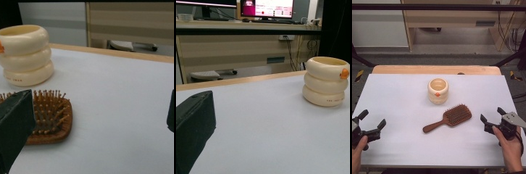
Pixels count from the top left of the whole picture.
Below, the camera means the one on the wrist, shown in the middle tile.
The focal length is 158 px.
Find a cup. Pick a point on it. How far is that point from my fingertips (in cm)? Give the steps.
Where the fingertips would meet: at (284, 97), depth ≈ 11.4 cm
Cup: at (326, 81), depth ≈ 34.2 cm
Forward = object depth − fingertip depth = 34.2 − 11.4 = 22.8 cm
Right of the fingertips ≈ 11.0 cm
Down from the fingertips ≈ -1.9 cm
Distance = √(forward² + right² + down²) = √(22.8² + 11.0² + (-1.9)²) = 25.4 cm
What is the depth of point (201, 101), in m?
0.08
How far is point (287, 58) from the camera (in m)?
1.73
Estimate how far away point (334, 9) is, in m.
1.38
